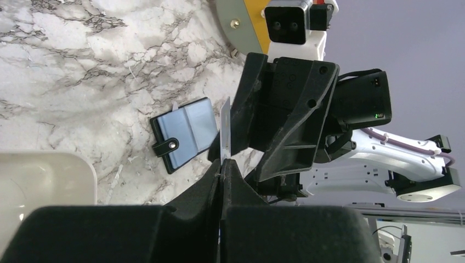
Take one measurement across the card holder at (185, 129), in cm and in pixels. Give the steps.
Real size ≈ 9.7 cm
Edge pixels: (175, 110), (194, 156)
Size in pixels = √((194 − 175)² + (156 − 110)²) = 50 px
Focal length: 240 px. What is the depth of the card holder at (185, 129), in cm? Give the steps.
Distance = focal length × real size ÷ size in pixels = 240 × 9.7 ÷ 50 = 46.6 cm
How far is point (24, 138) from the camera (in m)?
0.249
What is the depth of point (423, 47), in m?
0.653
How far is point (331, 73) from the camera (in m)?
0.203
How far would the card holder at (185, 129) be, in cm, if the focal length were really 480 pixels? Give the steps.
Distance = focal length × real size ÷ size in pixels = 480 × 9.7 ÷ 50 = 93.1 cm
